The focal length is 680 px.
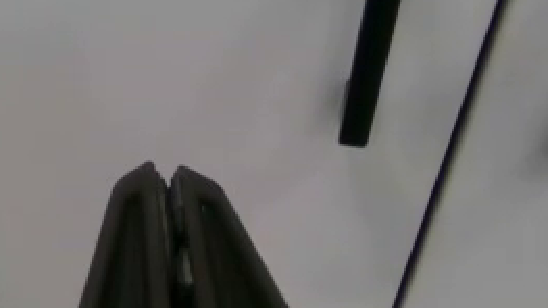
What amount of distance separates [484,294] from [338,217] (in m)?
0.080

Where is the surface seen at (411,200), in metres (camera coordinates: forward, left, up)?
(0.318, -0.058, -0.022)

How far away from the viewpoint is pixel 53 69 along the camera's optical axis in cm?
29.6

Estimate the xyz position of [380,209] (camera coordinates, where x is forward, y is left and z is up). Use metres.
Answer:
(0.321, -0.045, -0.026)

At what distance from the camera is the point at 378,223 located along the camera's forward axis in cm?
32.5

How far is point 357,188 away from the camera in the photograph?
1.036 feet

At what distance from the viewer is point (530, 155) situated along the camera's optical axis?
0.303m

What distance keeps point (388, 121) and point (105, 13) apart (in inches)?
4.93

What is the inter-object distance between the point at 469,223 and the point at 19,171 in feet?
0.703

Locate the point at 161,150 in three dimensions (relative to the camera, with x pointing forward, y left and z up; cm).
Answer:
(31.4, 5.3, 0.1)

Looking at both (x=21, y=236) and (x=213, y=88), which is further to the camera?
(x=21, y=236)

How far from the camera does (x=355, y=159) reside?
12.11 inches

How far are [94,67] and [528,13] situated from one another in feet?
0.553

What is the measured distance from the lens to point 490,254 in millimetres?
332

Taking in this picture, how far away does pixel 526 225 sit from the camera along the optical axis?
1.054 feet

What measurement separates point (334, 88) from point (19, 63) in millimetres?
139

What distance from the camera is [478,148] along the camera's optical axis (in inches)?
11.95

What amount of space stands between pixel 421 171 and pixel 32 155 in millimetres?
181

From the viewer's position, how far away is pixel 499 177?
0.310 meters
